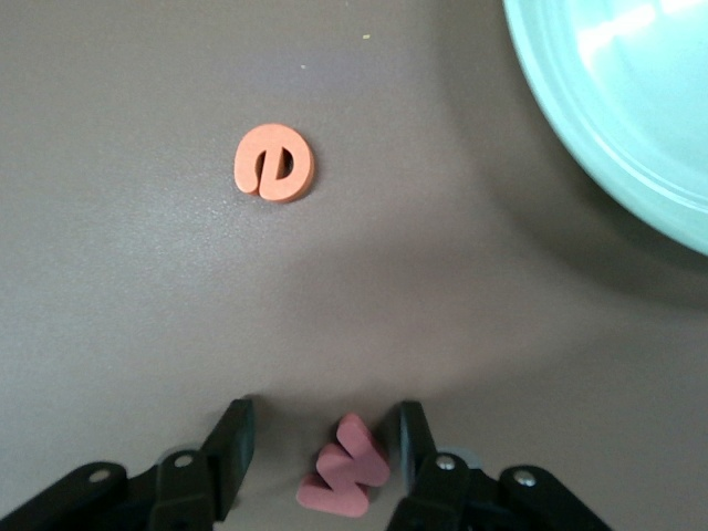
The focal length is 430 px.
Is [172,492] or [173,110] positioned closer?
[172,492]

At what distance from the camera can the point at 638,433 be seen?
0.15 meters

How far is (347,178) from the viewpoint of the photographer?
0.15 meters

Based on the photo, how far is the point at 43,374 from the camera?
161mm

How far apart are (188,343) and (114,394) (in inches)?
1.40

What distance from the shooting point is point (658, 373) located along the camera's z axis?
0.15 m

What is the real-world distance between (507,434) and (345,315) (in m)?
0.07

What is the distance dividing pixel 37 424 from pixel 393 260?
0.15 metres

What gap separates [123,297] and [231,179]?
59 mm

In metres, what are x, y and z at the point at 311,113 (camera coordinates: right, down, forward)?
(-0.016, -0.053, 0.148)

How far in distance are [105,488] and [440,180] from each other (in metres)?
0.13

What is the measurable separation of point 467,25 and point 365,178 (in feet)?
0.20

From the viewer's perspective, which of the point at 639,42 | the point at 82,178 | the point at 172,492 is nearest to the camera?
the point at 172,492

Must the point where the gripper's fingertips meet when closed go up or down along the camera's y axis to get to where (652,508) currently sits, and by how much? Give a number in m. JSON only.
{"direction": "down", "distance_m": 0.026}

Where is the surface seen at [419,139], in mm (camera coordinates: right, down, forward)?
(21, -43, 146)

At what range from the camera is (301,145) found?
0.465 feet

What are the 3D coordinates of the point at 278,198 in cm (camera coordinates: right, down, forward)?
(-2.6, -2.3, 14.3)

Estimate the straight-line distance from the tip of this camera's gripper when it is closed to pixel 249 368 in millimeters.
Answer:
37

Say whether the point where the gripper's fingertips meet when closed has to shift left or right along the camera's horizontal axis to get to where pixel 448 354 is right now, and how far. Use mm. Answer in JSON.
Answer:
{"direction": "right", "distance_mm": 43}

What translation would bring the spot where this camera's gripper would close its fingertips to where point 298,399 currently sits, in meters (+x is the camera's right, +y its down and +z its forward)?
(-0.011, -0.011, -0.008)

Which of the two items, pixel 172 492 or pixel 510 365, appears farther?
pixel 510 365

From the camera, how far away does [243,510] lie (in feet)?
0.53

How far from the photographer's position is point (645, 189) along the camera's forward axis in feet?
0.41

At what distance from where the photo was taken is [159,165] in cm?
15.2

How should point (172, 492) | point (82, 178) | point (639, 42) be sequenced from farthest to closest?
point (82, 178) → point (639, 42) → point (172, 492)

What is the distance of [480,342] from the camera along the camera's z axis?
15.0 centimetres

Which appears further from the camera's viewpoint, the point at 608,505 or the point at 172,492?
the point at 608,505
